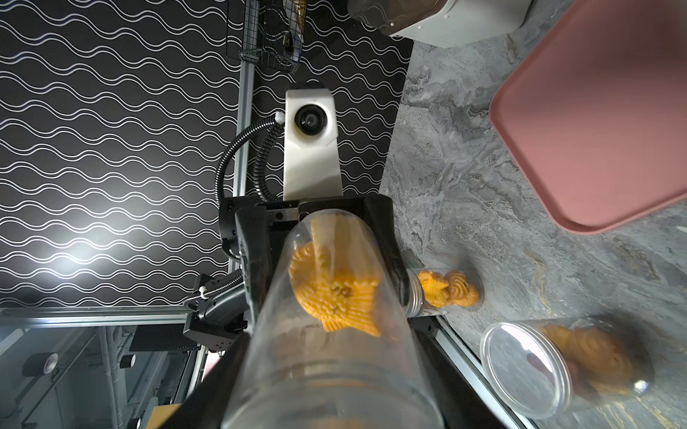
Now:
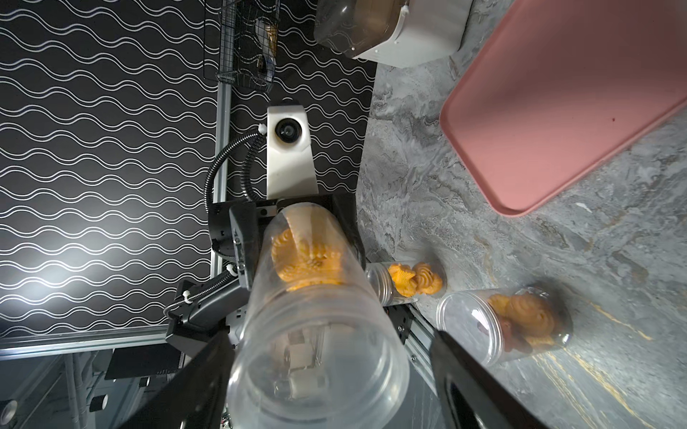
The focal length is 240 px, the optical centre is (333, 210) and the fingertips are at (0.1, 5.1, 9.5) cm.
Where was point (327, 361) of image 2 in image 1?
out of view
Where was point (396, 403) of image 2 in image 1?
out of view
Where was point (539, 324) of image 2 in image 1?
[612, 370]
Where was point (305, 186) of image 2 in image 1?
[329, 184]
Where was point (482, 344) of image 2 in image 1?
[543, 392]
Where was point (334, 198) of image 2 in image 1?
[366, 202]
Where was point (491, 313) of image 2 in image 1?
[556, 354]
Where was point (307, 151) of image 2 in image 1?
[333, 145]
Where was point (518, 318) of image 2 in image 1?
[586, 360]
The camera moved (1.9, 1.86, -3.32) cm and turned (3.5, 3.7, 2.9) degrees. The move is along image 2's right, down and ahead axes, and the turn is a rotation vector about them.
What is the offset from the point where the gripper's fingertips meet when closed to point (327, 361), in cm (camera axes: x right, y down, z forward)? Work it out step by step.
In image 1: out of view, so can't triangulate
Estimated depth ≈ 8.6 cm
Right of the camera ≈ -0.2 cm
Down from the camera ≈ 5.0 cm
Offset = (right, down, depth) - fingertips = (-0.2, 5.0, 8.6) - (0.1, 5.1, 9.5) = (-0.3, -0.1, -0.9) cm
Is that point where the fingertips would close? yes
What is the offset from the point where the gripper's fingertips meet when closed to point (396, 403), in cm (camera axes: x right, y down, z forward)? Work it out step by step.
In image 1: out of view, so can't triangulate
Estimated depth ≈ 8.7 cm
Right of the camera ≈ 2.3 cm
Down from the camera ≈ 6.5 cm
Offset = (right, down, depth) - fingertips = (2.3, 6.5, 8.7) - (0.1, 5.1, 9.5) = (2.2, 1.4, -0.8) cm
Is that point where the fingertips would close? maybe
